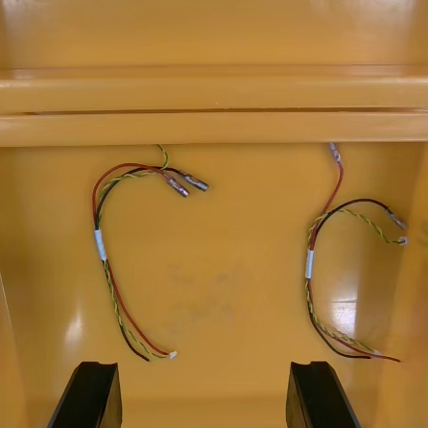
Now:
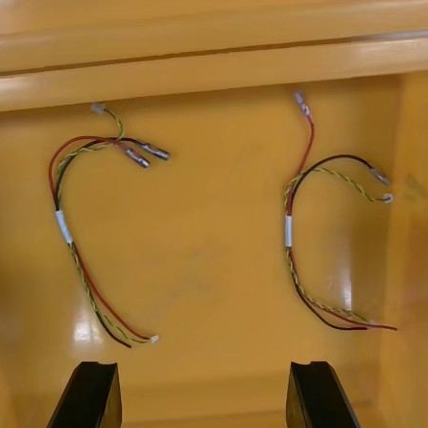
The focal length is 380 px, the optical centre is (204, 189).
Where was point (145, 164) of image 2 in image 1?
[185, 194]
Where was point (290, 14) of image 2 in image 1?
[346, 84]
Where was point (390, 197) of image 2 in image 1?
[404, 240]
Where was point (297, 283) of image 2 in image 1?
[312, 312]
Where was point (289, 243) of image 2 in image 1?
[308, 275]
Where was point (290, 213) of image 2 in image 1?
[312, 248]
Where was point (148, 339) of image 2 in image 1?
[167, 354]
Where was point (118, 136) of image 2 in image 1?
[162, 166]
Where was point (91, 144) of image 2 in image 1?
[136, 170]
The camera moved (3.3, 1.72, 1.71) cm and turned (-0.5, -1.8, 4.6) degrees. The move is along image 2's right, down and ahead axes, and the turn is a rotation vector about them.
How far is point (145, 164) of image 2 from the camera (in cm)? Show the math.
Same point in image 1: (185, 194)
Lens distortion: small
Corrected for the turn = (185, 194) rotated by (0.5, 1.8, -4.6) degrees = (197, 192)
Disparity in x = 197 - 145 = 52 px
Pixels from centre = 197 - 204 = -7 px
Depth = (focal length × move right - pixels from centre × move ahead) / disparity = (380 × 3.3 - (-7) × 1.71) / 52 = (1254 - (-11.97)) / 52 = 1265.97 / 52 = 24.3 cm
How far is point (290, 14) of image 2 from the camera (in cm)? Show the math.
Same point in image 1: (346, 84)
Lens distortion: small
Corrected for the turn = (346, 84) rotated by (0.5, 1.8, -4.6) degrees = (351, 67)
Disparity in x = 351 - 290 = 61 px
Pixels from centre = 351 - 204 = 147 px
Depth = (focal length × move right - pixels from centre × move ahead) / disparity = (380 × 3.3 - 147 × 1.71) / 61 = (1254 - 251.37) / 61 = 1002.63 / 61 = 16.4 cm
